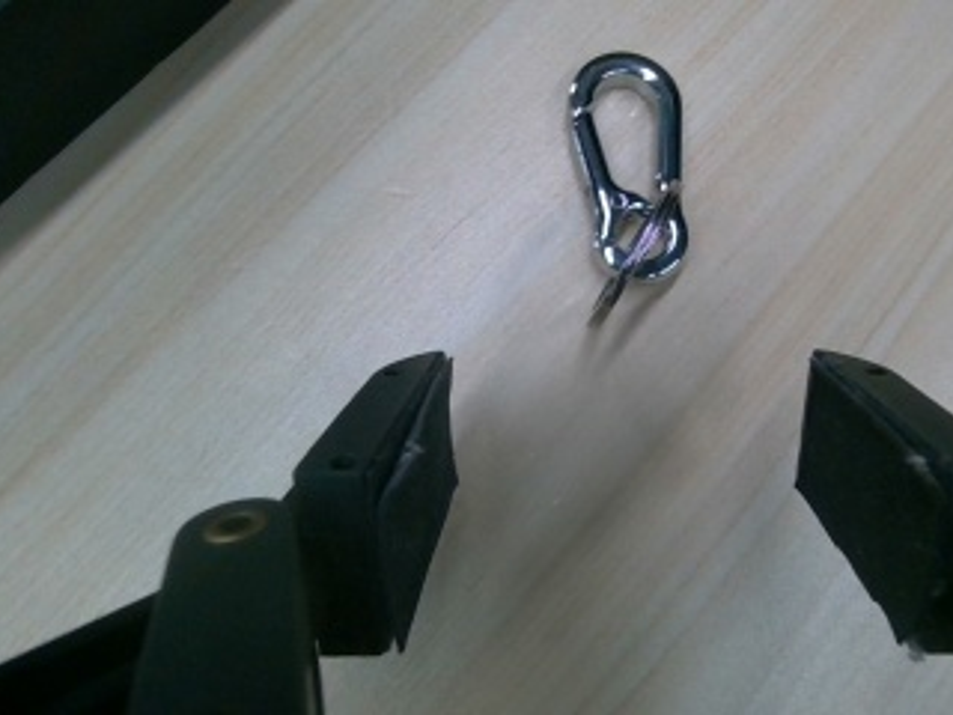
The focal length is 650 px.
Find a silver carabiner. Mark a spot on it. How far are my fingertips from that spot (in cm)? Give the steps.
Where the fingertips would meet: at (621, 400), depth ≈ 11.4 cm
Silver carabiner: at (623, 70), depth ≈ 13.5 cm
Ahead = object depth - fingertip depth = 13.5 - 11.4 = 2.1 cm
Right of the fingertips ≈ 0.2 cm
Down from the fingertips ≈ -6.8 cm
Distance = √(ahead² + right² + down²) = √(2.1² + 0.2² + (-6.8)²) = 7.1 cm
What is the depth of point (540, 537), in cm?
12.4
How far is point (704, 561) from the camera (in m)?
0.13
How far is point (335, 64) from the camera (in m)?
0.13
